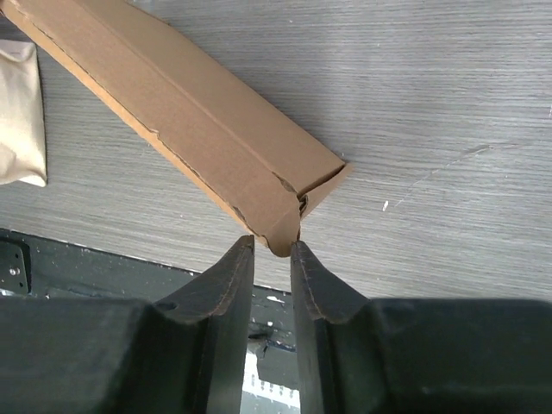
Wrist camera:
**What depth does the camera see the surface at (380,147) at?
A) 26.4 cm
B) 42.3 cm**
A) 26.4 cm

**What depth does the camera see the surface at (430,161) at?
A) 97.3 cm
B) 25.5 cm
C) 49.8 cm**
B) 25.5 cm

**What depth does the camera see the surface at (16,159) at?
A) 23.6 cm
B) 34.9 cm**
B) 34.9 cm

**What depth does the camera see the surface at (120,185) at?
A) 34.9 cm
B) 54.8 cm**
A) 34.9 cm

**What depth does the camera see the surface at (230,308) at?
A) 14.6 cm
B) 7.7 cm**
B) 7.7 cm

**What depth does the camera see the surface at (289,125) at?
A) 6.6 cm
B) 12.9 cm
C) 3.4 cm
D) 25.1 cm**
D) 25.1 cm

